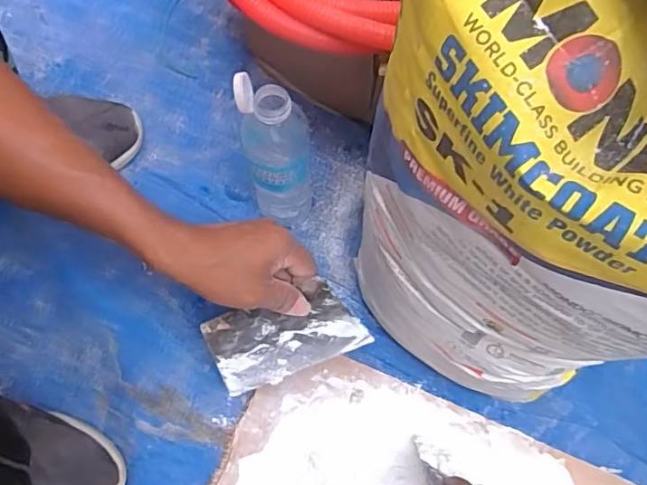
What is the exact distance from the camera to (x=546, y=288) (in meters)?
0.284

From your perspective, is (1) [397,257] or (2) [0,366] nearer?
(1) [397,257]

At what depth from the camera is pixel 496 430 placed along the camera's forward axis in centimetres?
55.5

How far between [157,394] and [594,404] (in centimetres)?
45.8

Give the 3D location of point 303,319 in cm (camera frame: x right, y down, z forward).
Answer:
(-1.8, 6.9, 47.5)

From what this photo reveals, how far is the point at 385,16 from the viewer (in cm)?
44.3

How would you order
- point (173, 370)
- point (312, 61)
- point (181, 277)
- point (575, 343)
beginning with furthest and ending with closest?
point (312, 61)
point (173, 370)
point (181, 277)
point (575, 343)

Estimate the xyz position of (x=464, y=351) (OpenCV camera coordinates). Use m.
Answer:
(0.109, 0.085, 0.415)

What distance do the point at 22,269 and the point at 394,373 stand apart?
43.3 cm

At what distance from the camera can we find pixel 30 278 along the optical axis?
59.2cm

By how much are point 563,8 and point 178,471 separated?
1.673ft

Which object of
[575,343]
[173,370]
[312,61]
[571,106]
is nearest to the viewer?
[571,106]

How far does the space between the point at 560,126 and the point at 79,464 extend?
50.1cm

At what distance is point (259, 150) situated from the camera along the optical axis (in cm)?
47.0

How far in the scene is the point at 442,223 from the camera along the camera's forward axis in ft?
1.048

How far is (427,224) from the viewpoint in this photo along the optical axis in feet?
1.094

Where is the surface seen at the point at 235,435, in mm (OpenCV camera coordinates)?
(-91, 199, 544)

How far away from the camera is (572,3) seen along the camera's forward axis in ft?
0.715

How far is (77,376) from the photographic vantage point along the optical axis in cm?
56.1

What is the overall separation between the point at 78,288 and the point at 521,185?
50.7 cm

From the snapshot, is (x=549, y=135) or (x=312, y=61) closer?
(x=549, y=135)

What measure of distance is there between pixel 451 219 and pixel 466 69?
99 mm

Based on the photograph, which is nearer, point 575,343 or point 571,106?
point 571,106
